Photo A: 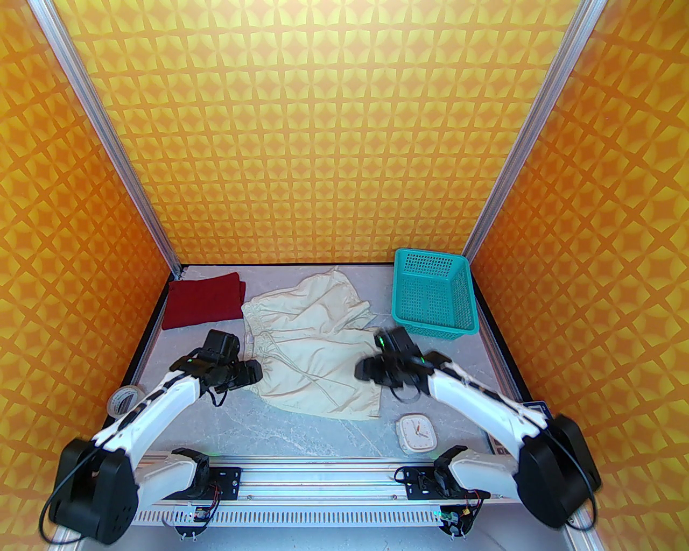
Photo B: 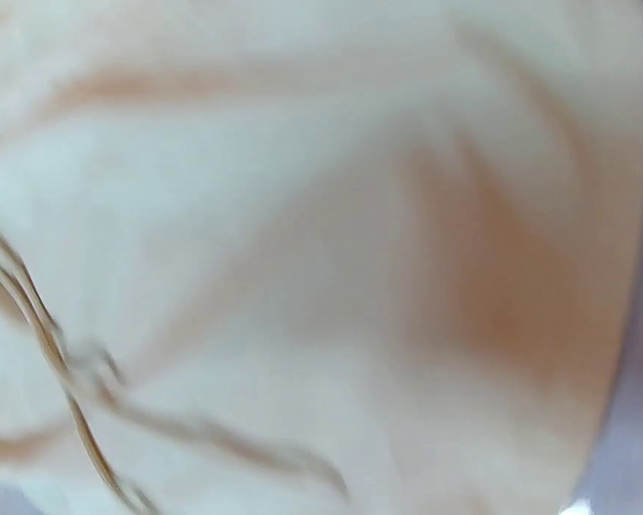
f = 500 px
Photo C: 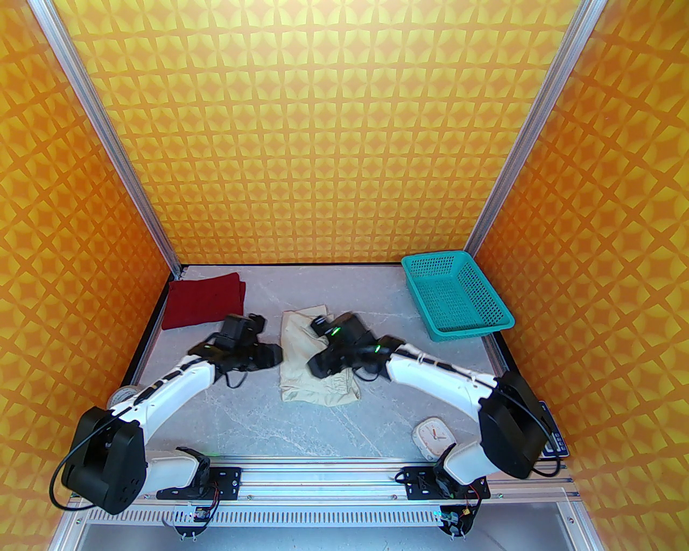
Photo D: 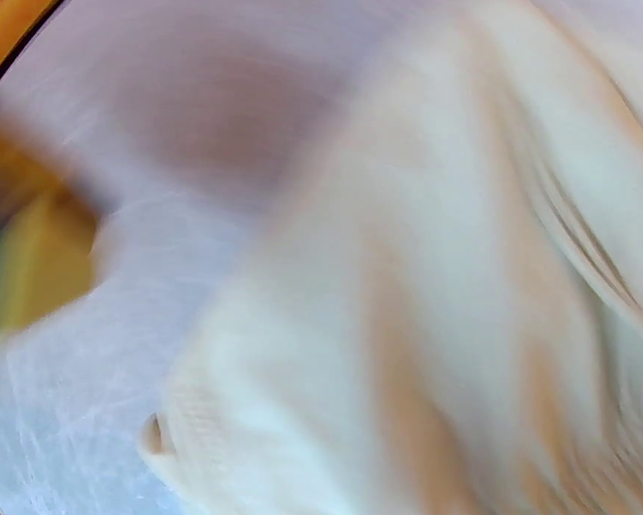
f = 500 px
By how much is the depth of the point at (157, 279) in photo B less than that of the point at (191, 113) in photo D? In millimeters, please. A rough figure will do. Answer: 98
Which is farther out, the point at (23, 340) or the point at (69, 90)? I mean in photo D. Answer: point at (69, 90)
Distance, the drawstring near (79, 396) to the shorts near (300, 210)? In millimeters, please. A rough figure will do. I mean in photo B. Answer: 146
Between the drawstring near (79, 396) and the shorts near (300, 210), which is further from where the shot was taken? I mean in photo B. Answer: drawstring
